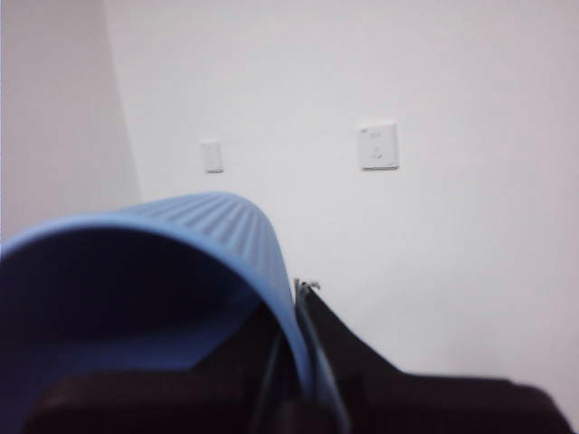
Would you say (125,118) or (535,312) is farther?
(125,118)

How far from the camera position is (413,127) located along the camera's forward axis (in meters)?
0.81

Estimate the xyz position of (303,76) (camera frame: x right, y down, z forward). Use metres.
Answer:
(0.015, -0.308, 0.903)

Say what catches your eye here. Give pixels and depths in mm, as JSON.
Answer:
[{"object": "held blue cup", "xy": [182, 262], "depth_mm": 192}]

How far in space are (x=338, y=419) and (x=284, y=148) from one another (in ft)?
3.01

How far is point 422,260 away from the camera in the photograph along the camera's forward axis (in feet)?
2.85

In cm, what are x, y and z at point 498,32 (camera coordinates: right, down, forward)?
(34.1, -31.0, 69.1)

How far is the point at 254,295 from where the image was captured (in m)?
0.20

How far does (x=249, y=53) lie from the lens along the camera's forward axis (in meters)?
0.95

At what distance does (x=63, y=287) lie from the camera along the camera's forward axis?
131mm

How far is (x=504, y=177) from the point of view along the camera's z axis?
746 millimetres

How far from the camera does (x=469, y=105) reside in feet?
2.44

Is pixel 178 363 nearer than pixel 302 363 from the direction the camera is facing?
No

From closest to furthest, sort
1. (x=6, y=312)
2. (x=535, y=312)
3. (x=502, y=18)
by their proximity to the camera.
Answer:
(x=6, y=312)
(x=502, y=18)
(x=535, y=312)

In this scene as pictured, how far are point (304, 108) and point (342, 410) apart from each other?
0.89 m

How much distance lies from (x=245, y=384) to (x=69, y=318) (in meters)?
0.10

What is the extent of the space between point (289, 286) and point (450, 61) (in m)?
0.74

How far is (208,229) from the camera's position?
0.10 meters
